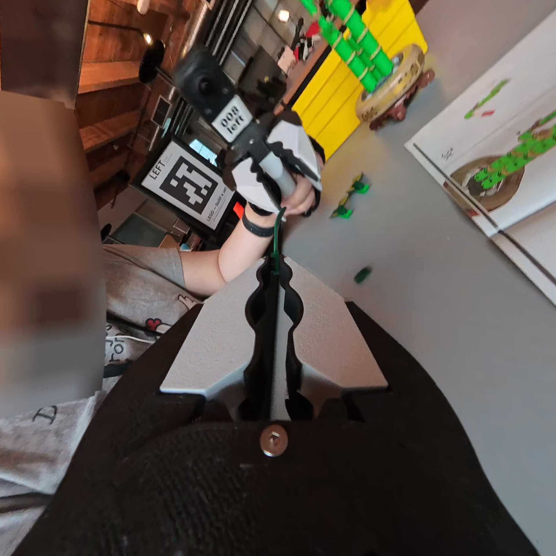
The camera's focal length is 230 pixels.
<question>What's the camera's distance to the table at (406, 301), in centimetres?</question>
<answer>About 18.7 cm.</answer>
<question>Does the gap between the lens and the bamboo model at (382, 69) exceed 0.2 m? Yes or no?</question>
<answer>Yes.</answer>
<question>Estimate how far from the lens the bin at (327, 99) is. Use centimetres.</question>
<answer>About 41.9 cm.</answer>
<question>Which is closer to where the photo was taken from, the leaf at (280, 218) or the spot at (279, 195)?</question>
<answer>The leaf at (280, 218).</answer>
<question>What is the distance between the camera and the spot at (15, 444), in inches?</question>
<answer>About 9.5 in.</answer>
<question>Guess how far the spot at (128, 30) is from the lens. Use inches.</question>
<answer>About 158.8 in.</answer>
